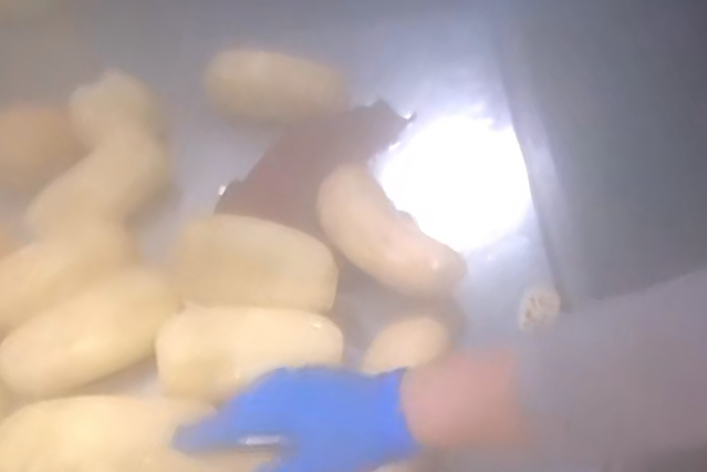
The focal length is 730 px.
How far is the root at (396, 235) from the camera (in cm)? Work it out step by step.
Edges: (323, 180), (448, 296)
Physical size: about 14.4 cm
Size in the image = sqrt((448 - 323)^2 + (296 - 180)^2) = 171 px
Depth = focal length * physical size / size in the image = 730 * 14.4 / 171 = 61.5 cm
